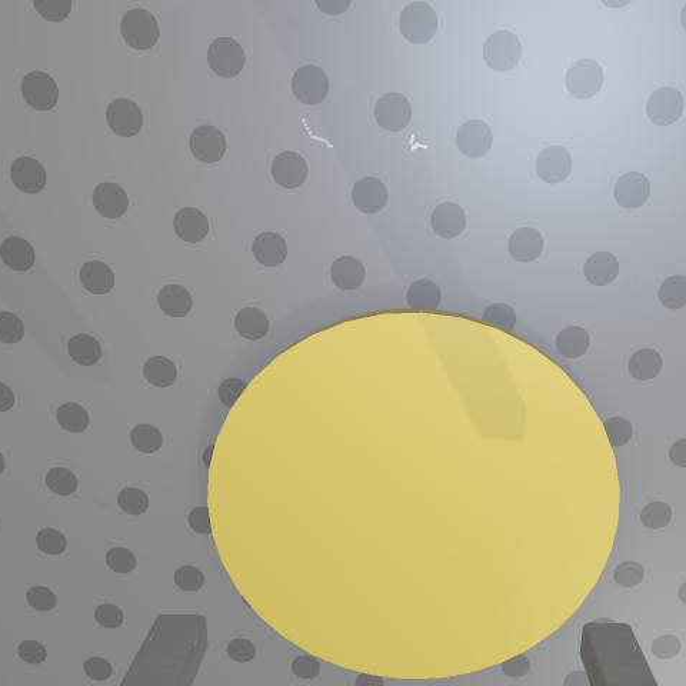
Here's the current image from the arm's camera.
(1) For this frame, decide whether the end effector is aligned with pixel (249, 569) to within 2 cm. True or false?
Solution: false
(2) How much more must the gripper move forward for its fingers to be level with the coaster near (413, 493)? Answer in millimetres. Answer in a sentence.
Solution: Depth-wise, along the approach, the coaster near (413, 493) lies in front of the fingers by 28 mm.
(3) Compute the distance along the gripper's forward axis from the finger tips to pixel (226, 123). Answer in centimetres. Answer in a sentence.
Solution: The along-axis distance from the fingertips to pixel (226, 123) works out to 3.1 cm.
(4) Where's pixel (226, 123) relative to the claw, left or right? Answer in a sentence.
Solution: With the gripper as reference, pixel (226, 123) sits to the left.
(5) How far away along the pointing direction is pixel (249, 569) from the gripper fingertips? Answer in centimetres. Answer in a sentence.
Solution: Ignoring sideways offset, pixel (249, 569) is ahead of the fingertips along the approach axis by 2.9 cm.
